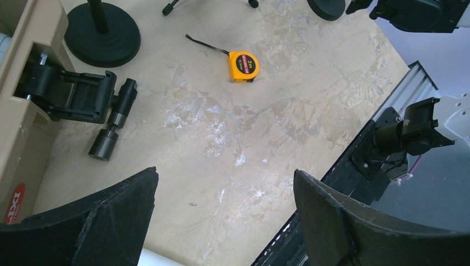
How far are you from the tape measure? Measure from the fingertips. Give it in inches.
13.1 inches.

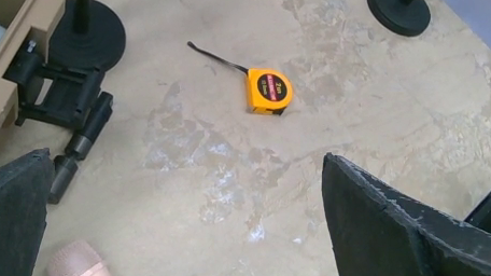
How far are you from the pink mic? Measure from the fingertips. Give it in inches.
11.4 inches.

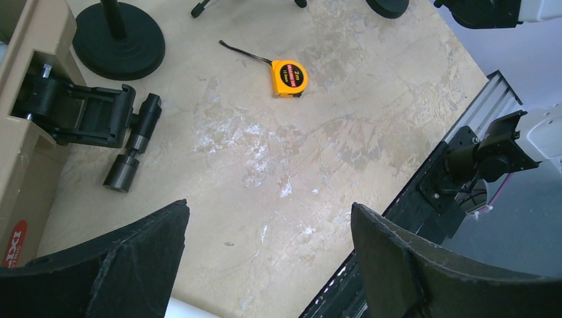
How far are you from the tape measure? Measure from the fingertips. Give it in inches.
13.1 inches.

